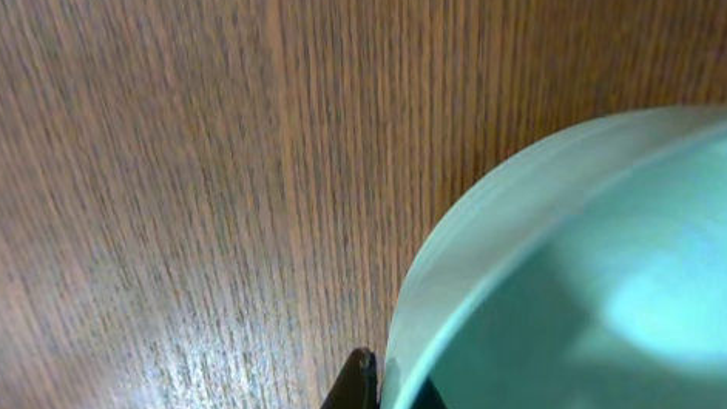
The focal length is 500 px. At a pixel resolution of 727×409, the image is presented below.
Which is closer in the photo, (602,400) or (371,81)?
(371,81)

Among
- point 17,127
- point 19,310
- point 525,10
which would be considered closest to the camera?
point 525,10

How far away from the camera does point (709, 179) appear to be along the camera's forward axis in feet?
0.322

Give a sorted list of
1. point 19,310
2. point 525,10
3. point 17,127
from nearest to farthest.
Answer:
1. point 525,10
2. point 17,127
3. point 19,310

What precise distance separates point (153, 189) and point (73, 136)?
0.020 metres

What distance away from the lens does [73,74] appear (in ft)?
0.349

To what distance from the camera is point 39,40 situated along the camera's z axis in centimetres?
10.4

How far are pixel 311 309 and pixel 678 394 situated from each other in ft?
0.311

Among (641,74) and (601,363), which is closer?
(641,74)

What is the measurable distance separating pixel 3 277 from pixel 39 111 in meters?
0.047

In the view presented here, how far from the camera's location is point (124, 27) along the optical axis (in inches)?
4.00

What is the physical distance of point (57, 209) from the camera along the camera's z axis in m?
0.120

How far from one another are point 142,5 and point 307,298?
0.238 feet

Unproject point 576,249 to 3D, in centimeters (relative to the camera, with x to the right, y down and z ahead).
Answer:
(4.7, 1.0, 10.8)

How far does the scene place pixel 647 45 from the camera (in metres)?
0.092

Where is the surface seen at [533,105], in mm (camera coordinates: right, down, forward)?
(34, -20, 99)

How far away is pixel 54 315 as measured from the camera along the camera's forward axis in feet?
0.436

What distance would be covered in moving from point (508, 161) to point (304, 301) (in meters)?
0.059

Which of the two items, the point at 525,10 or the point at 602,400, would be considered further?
the point at 602,400

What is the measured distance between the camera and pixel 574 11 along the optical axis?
9.1 cm

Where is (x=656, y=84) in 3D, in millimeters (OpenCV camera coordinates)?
(58, -24, 95)

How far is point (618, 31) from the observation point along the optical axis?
0.301ft

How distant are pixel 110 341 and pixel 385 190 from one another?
85 millimetres
